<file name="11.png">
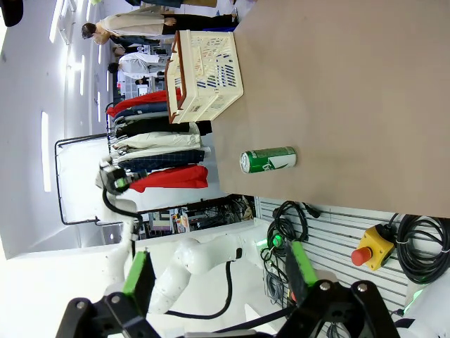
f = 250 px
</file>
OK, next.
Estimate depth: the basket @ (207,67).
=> 2.6 feet
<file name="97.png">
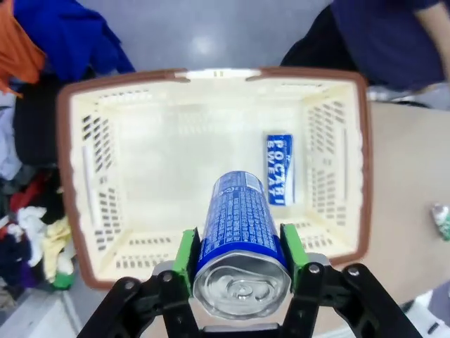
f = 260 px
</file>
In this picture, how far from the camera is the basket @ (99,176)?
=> 1.2 feet
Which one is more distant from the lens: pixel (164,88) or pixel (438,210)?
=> pixel (438,210)
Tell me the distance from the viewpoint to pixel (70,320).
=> 4.5 feet
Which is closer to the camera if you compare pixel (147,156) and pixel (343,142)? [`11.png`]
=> pixel (343,142)
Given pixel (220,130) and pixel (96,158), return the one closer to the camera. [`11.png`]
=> pixel (220,130)
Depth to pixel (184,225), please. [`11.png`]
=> 10.5 feet
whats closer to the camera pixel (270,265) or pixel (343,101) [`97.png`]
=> pixel (270,265)
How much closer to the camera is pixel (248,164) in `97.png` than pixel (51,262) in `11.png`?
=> 3.7 feet
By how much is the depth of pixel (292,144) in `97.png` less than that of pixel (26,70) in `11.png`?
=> 5.6 feet
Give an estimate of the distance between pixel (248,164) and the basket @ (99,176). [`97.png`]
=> 0.9 feet
